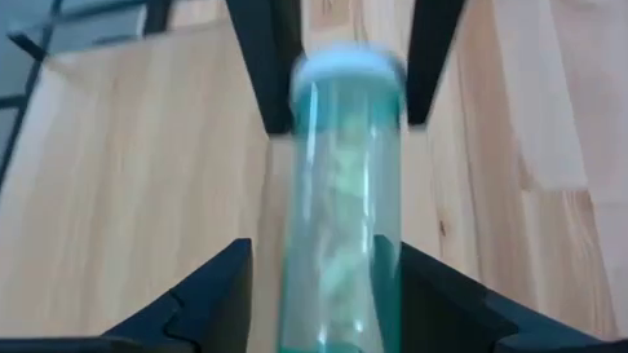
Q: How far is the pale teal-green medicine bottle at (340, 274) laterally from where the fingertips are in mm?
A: Right 2mm
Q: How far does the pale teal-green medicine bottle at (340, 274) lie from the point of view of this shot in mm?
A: Approx. 77mm
